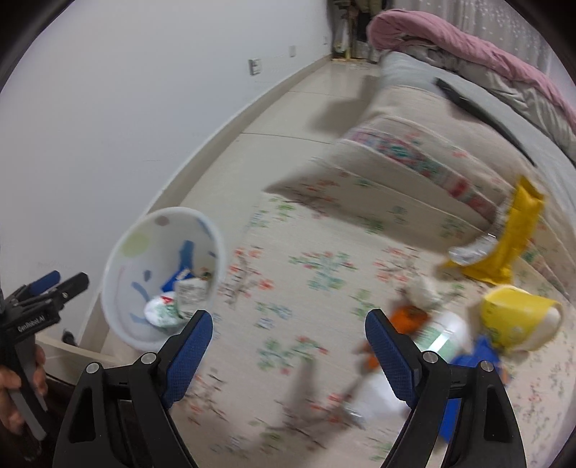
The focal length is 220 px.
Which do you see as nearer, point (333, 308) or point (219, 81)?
point (333, 308)

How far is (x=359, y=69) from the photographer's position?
57.38 inches

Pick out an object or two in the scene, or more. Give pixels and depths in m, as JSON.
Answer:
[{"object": "floral-print bed cover", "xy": [317, 259], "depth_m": 0.203}, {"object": "wall outlet", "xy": [255, 67], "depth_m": 0.770}]

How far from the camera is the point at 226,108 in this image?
0.742m

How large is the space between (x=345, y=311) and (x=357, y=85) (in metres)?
1.663

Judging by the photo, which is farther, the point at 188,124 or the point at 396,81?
the point at 188,124

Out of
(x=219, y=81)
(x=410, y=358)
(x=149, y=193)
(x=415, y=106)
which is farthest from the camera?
(x=219, y=81)

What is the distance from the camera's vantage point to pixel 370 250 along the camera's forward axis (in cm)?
20.4

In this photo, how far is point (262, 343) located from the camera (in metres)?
0.170

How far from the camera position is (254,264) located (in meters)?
0.203

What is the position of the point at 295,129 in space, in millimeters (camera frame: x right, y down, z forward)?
(27, -549, 873)

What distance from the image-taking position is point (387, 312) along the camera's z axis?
175 millimetres

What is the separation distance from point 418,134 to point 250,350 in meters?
0.231

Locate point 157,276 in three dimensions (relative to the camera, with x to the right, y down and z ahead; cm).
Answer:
(-22.6, 3.9, 33.4)

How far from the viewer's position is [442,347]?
0.124 meters

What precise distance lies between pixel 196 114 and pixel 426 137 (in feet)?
2.482

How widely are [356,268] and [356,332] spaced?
0.059m

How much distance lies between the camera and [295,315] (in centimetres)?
18.0
